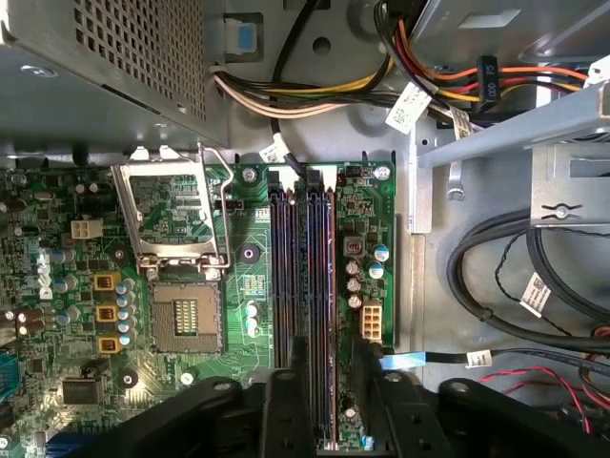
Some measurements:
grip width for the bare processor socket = 4.0 cm.
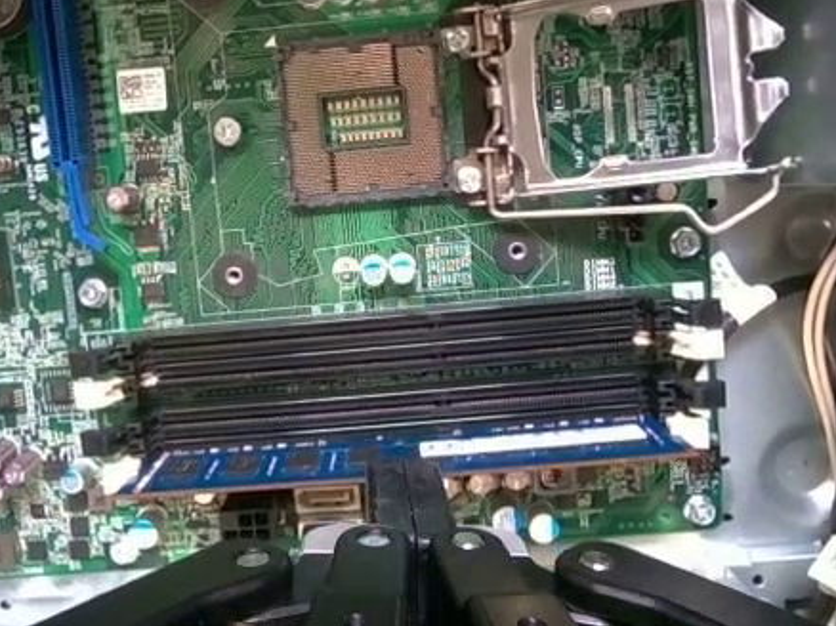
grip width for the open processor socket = 4.1 cm.
